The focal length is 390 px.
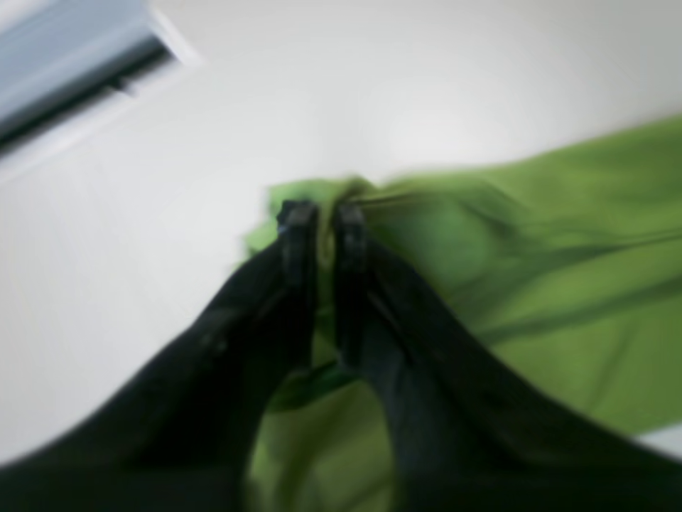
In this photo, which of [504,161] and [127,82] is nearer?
[504,161]

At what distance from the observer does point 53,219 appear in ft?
0.97

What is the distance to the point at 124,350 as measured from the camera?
23.8 centimetres

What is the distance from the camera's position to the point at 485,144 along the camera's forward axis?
25.6 centimetres

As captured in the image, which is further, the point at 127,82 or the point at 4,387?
the point at 127,82

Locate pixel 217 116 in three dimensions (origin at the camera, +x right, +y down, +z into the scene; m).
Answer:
(-0.099, -0.112, 0.308)

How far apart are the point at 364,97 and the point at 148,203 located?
0.587ft

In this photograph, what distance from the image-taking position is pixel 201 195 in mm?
280

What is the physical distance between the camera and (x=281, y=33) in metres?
0.33

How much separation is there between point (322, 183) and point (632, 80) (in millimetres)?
214

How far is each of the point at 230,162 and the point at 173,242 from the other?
73 millimetres

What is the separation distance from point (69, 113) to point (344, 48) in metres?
0.25

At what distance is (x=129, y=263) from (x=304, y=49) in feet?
0.72

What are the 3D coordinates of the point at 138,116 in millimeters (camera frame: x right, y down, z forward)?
(-171, -118, 322)

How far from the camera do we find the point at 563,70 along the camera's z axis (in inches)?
10.59

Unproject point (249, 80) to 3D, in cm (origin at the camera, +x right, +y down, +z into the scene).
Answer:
(-7.5, -14.5, 31.7)

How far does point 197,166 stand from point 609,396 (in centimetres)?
29.2

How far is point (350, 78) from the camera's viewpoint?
0.30m

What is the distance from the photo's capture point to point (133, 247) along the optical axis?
27.0cm

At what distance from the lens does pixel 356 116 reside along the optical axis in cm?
28.4
